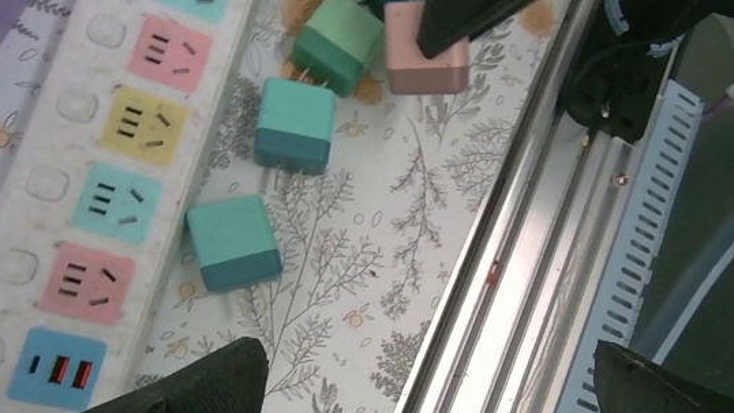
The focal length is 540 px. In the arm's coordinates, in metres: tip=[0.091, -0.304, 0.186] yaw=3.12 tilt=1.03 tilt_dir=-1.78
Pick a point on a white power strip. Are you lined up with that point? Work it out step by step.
White power strip: pixel (118, 142)
Going straight down, the gripper lands at: (341, 353)
Offset right in the picture ≈ -0.119 m
Offset up in the picture ≈ 0.104 m
Picture right, in the arm's axes = (cos(yaw), sin(yaw)) = (cos(3.12), sin(3.12)) = (-1.000, 0.022)
Picture up, in the arm's axes = (-sin(yaw), cos(yaw)) = (-0.022, -1.000)
Move = offset right × picture right + offset up × picture up = -0.119 × (-1.000, 0.022) + 0.104 × (-0.022, -1.000) = (0.117, -0.107) m
Goal = tip + move = (0.091, -0.304) + (0.117, -0.107) = (0.208, -0.411) m
Length of the move = √(0.117² + (-0.107)²) = 0.159 m
Lined up (within 0.02 m)? 0.159 ≥ 0.02, so no
